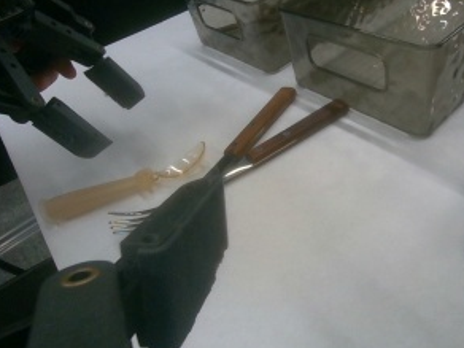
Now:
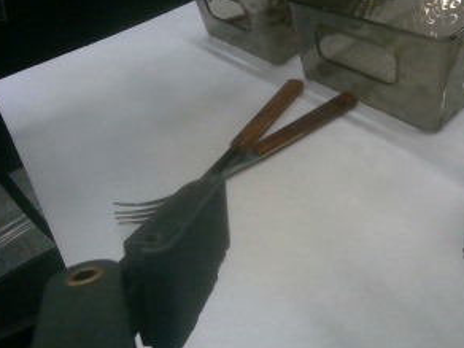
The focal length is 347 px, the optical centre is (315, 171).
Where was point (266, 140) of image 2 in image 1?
[260, 147]
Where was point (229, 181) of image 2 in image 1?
[226, 187]
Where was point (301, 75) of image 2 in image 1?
[293, 83]
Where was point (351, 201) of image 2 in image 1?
[344, 206]
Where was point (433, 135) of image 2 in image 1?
[423, 141]
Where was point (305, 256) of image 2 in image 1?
[299, 262]
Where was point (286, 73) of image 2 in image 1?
[279, 81]
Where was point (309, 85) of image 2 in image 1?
[301, 92]
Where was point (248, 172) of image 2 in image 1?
[242, 180]
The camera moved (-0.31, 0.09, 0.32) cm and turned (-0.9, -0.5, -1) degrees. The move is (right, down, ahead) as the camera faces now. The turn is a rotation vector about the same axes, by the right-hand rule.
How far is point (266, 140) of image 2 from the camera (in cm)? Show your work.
Match in image 1: (260, 147)
Lens distortion: small
Without the rotation = (260, 147) rotated by (0.9, 0.5, 1) degrees = (264, 141)
Shift in x = 264 − 266 = -2 px, too small to triangulate
Depth ≈ 26.9 cm
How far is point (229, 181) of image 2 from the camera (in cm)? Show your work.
Match in image 1: (226, 187)
Lens distortion: small
Without the rotation = (226, 187) rotated by (0.9, 0.5, 1) degrees = (229, 180)
Shift in y = 180 − 181 = -1 px, too small to triangulate
Depth ≈ 25.8 cm
